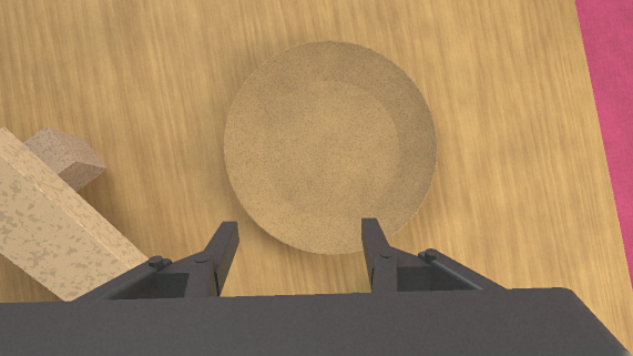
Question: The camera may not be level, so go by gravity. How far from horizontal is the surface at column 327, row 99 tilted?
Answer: 0°

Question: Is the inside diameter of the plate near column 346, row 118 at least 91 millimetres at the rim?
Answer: Yes

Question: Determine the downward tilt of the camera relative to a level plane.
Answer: 84°

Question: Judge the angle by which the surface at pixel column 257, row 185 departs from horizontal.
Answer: 23°

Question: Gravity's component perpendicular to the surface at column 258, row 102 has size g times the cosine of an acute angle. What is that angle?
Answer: 24°

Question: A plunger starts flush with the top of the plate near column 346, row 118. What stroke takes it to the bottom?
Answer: 15 millimetres

